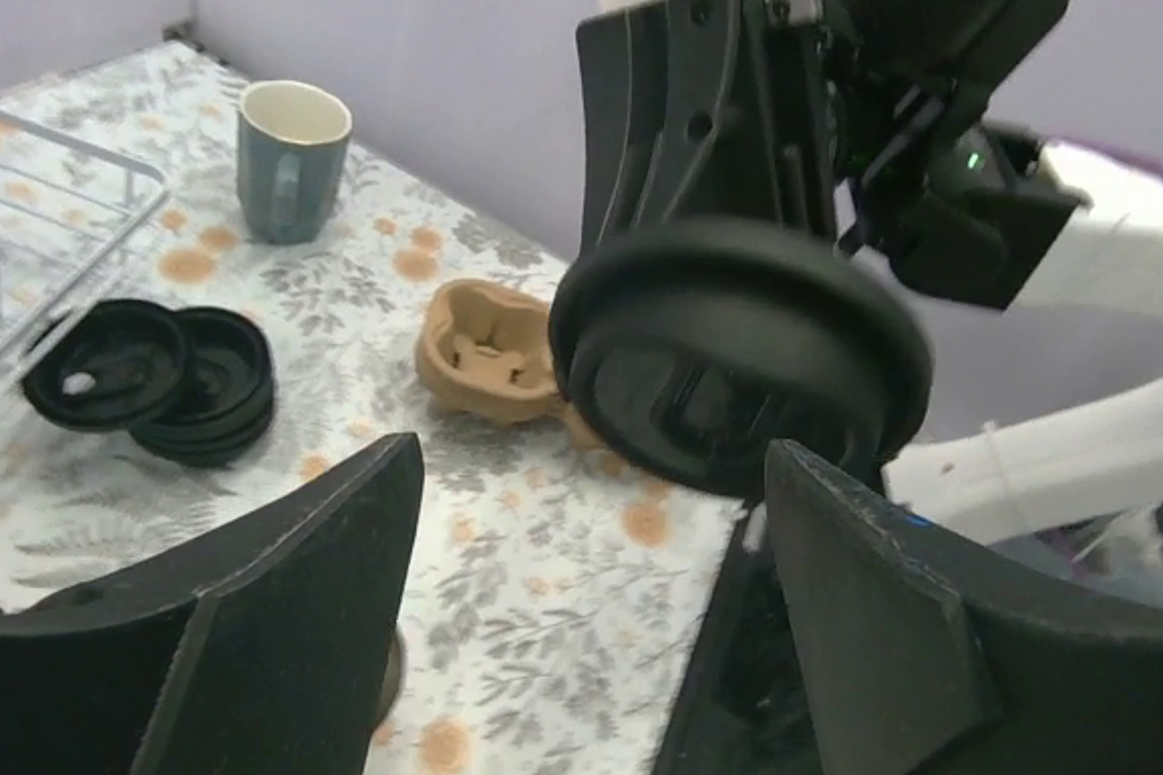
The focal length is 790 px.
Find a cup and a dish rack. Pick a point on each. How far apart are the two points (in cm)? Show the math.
Cup: pixel (294, 127), depth ≈ 62.1 cm
Dish rack: pixel (61, 204), depth ≈ 60.3 cm
Difference across the image ≈ 18.6 cm
Depth difference = 62.1 − 60.3 = 1.8 cm
Straight-line distance = √(difference across the image² + depth difference²) = √(18.6² + 1.8²) = 18.7 cm
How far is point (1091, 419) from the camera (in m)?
0.440
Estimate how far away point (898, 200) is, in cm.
30.7
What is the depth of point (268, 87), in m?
0.609
